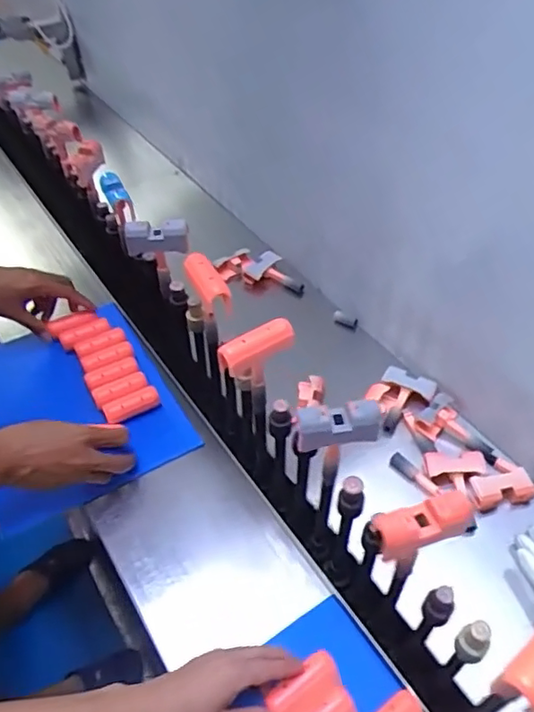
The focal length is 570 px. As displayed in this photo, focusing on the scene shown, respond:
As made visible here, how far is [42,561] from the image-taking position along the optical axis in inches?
57.39

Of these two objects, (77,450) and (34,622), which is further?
(34,622)

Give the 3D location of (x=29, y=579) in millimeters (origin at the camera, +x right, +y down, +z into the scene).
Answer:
(-562, 530, 1363)

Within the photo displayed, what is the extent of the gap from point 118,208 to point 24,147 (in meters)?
0.60

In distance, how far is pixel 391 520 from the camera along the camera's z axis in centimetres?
42.7

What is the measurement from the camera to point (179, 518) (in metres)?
0.85

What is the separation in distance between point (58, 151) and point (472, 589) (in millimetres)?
837

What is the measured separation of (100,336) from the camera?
865mm

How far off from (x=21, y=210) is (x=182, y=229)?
62.4 cm

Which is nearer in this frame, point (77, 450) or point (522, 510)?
point (77, 450)

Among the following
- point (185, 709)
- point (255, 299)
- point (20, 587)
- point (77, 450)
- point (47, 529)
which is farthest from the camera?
point (47, 529)

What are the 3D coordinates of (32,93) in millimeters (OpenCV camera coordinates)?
(-364, -407, 904)

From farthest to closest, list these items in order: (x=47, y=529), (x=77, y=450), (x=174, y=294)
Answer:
(x=47, y=529) > (x=174, y=294) > (x=77, y=450)

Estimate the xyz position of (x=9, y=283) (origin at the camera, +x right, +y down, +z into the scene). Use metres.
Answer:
(-0.359, -0.101, 0.809)

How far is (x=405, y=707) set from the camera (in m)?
0.54

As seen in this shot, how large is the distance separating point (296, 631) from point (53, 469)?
32.0 centimetres

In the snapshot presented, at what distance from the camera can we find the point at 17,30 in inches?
49.61

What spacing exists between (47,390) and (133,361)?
0.533 feet

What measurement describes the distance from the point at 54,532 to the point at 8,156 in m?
0.98

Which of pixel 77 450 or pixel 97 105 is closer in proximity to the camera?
pixel 77 450

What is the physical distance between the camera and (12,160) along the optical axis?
1.30 meters

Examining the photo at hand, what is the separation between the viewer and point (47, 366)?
2.890ft

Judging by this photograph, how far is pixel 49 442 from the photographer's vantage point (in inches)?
24.74
